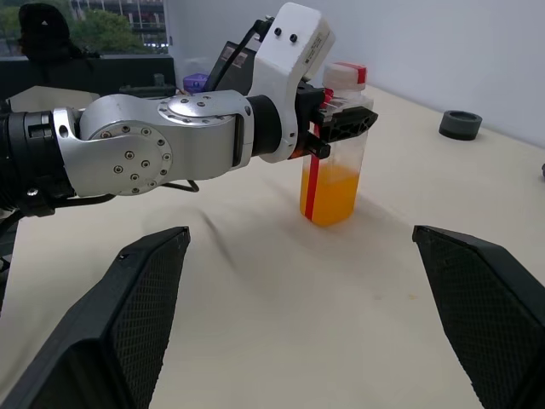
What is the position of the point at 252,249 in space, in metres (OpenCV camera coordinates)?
(-0.017, 0.042, 0.328)

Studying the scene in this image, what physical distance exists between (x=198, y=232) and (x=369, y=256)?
0.570 ft

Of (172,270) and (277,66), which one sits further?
(277,66)

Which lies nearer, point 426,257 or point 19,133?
point 426,257

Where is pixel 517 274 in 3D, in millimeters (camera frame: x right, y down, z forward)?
(51, 14, 68)

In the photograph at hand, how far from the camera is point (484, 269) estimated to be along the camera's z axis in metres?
0.071

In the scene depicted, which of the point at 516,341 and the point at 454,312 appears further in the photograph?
the point at 454,312

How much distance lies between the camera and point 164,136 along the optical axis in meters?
0.222

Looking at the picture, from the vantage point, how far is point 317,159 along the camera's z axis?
1.030 ft

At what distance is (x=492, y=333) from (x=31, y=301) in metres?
0.314

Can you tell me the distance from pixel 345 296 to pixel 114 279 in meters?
0.245

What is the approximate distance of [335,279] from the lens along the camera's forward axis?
299mm

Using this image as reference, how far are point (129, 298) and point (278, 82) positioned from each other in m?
0.225

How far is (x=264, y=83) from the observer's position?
0.873ft

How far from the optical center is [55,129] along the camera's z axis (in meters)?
0.204

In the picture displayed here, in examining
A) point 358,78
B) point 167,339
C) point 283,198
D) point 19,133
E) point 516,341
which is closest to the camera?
point 516,341

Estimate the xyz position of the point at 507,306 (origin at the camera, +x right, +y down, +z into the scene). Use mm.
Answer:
(46, 19, 63)

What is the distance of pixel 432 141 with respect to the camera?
1.945 ft

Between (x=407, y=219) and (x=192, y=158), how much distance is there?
26.1cm

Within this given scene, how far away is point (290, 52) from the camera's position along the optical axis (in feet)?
0.805

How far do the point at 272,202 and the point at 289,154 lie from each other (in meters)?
0.122

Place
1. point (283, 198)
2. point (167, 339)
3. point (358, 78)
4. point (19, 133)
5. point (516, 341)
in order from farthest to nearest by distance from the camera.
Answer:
point (283, 198), point (358, 78), point (19, 133), point (167, 339), point (516, 341)

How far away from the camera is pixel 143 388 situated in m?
0.067
